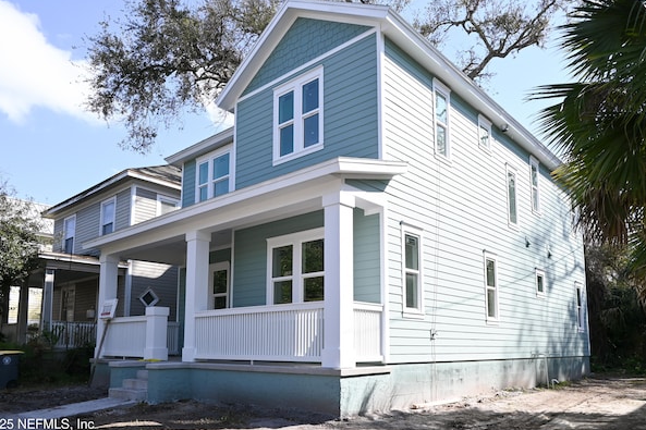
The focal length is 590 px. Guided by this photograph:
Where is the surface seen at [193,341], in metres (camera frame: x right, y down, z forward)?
(-2.65, 2.59, 12.17)

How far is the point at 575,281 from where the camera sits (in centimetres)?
2048

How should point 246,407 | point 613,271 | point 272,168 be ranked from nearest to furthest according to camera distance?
point 246,407 → point 272,168 → point 613,271

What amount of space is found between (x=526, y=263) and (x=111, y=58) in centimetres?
1818

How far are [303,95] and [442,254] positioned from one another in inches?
181

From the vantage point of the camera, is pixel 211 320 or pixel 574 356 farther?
pixel 574 356

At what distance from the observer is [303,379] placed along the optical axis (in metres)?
9.74

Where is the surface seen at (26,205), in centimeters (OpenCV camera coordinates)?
(-985, -33, 1974)

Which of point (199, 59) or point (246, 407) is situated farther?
point (199, 59)

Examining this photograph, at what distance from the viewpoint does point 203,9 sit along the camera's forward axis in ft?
81.7

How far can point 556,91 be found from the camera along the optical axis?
8.01 m

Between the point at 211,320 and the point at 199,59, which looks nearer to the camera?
the point at 211,320

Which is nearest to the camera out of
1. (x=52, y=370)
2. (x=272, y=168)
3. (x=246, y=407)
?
(x=246, y=407)

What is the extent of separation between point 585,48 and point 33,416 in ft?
34.2

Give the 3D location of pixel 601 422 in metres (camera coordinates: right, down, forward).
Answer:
(4.50, 3.36, 9.61)

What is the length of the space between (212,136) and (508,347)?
9.61m

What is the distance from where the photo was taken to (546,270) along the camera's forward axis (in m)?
18.1

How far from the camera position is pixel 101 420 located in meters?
9.81

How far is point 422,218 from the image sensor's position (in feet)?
39.2

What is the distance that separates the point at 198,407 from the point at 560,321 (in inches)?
484

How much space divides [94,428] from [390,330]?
16.6 feet

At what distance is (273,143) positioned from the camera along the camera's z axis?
533 inches

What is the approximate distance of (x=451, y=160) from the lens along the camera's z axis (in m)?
13.6
